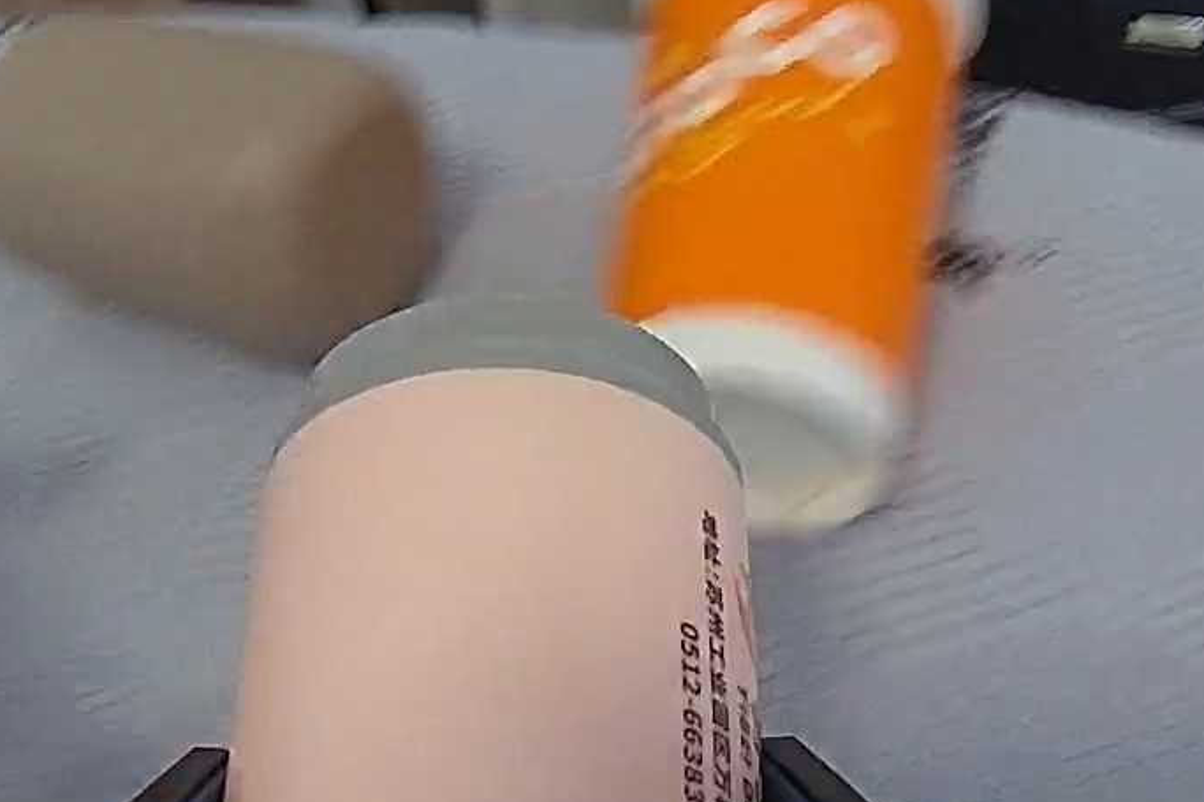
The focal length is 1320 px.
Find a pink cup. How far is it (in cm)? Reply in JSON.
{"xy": [499, 729], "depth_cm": 11.4}
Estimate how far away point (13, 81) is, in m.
0.305
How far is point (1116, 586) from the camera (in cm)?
24.4
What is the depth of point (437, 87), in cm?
38.2
